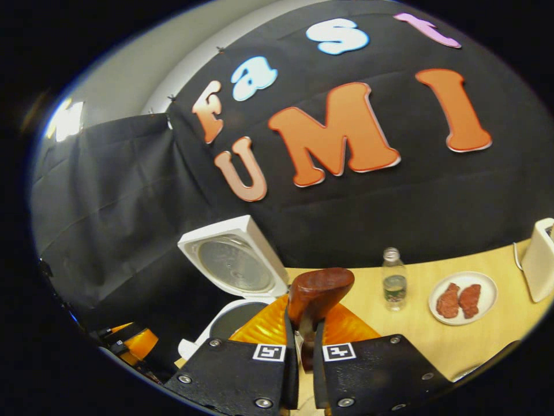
Between pixel x=250, y=252 and pixel x=378, y=130, the one more in the foreground is pixel x=250, y=252.
Pixel x=251, y=230 has a depth from the camera of 31.9 cm.
From where the picture was taken, pixel x=238, y=268 is about 40.2 cm away.
Measured point to point, pixel x=234, y=165 and pixel x=378, y=130 are 61.0 cm apart.
From the lens, pixel x=251, y=91 is about 58.3 cm away.
